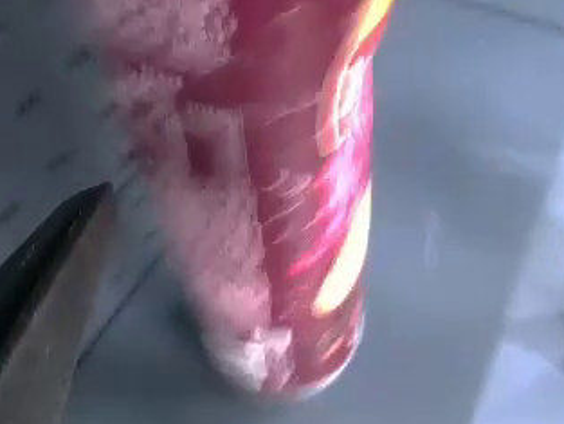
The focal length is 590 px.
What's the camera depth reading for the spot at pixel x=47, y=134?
Approx. 18.8 centimetres
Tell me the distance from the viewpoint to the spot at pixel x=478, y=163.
Approx. 31.5 centimetres
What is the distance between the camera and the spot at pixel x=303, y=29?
Approx. 10.1 centimetres
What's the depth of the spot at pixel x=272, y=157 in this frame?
Approx. 12.4 centimetres
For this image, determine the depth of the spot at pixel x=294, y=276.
Approx. 16.0 centimetres
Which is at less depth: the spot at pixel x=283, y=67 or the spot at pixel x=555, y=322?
The spot at pixel x=283, y=67
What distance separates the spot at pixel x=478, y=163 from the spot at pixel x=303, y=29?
Approx. 23.7 centimetres
